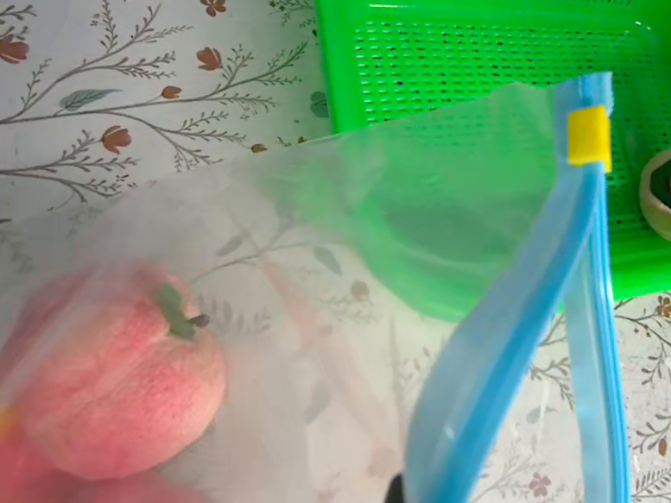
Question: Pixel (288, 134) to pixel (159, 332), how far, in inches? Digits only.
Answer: 7

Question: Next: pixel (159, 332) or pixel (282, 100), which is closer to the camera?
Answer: pixel (159, 332)

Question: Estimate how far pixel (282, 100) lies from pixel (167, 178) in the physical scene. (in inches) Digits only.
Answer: 3

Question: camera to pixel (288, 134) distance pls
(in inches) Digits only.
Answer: 15

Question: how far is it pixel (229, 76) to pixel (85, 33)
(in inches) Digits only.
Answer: 3

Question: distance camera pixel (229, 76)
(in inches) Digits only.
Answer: 15

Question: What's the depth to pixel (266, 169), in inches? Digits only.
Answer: 13

